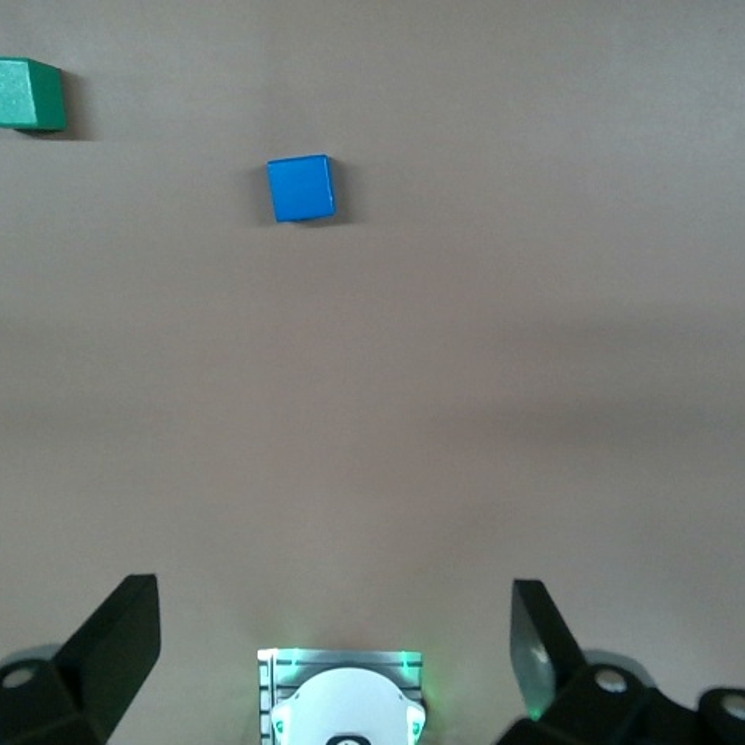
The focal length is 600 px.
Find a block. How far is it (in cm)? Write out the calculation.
Pixel: (16, 92)
Edges: (16, 58), (16, 128)
Size in pixels = 128 - 58 = 70 px
Actual size ≈ 5.1 cm
Depth = focal length · actual size / size in pixels = 600 · 5.1 / 70 = 43.7 cm
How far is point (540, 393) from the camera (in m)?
0.613
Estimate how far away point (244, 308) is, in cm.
57.5
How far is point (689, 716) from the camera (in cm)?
10.1
